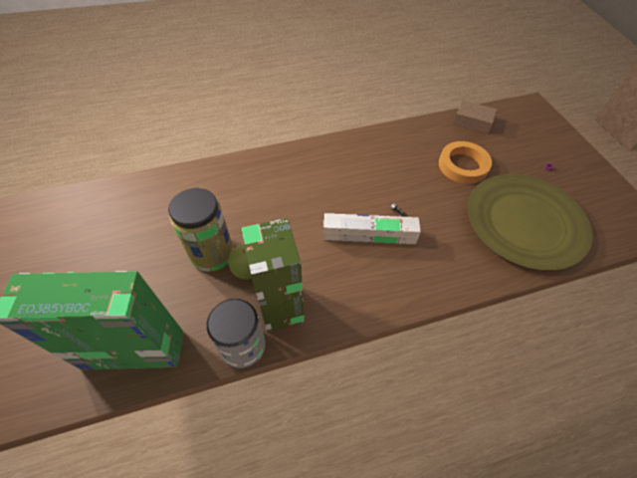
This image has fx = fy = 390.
Prompt: distance between the can at column 236, row 333 and the jar at column 201, row 228 (inches)?
Response: 7.1 in.

Prompt: I need the actual distance from the box at column 93, row 319 to the spot at pixel column 445, row 160, not the on-screen one. Give it in inches.
Response: 28.9 in.

Prompt: What depth would a depth sensor at the camera report for the jar at column 201, row 228 (inches)?
Response: 24.4 in.

Prompt: Which one's nearer, the spot at pixel column 401, row 170 or the can at column 236, row 333?
Response: The can at column 236, row 333.

Prompt: How much further from the camera does the spot at pixel column 566, row 333 appear to be than the spot at pixel column 570, row 222 (inches)?
Response: 32.8 in.

Prompt: does the spot at pixel column 328, row 74 exceed 200 in in distance from the camera
Write 1 for yes and 0 for no.
Response: 0

